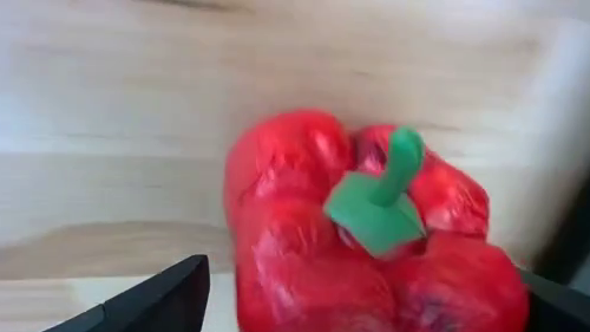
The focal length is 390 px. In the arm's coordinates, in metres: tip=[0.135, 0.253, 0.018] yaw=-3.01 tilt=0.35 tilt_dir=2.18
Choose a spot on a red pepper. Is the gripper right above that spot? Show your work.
Red pepper: at (381, 331)
Going straight down, the gripper lands at: (346, 277)
Gap right in the image ≈ -0.003 m
Gap up in the image ≈ 0.022 m (as if seen from straight overhead; perspective puts the point's pixel below the landing spot)
Image right, in the arm's axes = (cos(yaw), sin(yaw)) = (cos(-3.01), sin(-3.01)) = (-0.991, -0.131)
Image up, in the arm's axes = (-sin(yaw), cos(yaw)) = (0.131, -0.991)
Move = gap right × image right + gap up × image up = -0.003 × (-0.991, -0.131) + 0.022 × (0.131, -0.991) = (0.006, -0.021) m
Target = tip + move = (0.135, 0.253) + (0.006, -0.021) = (0.141, 0.232) m
Length of the move = √(0.006² + (-0.021)²) = 0.022 m
Lined up (within 0.02 m)? 0.022 ≥ 0.02, so no
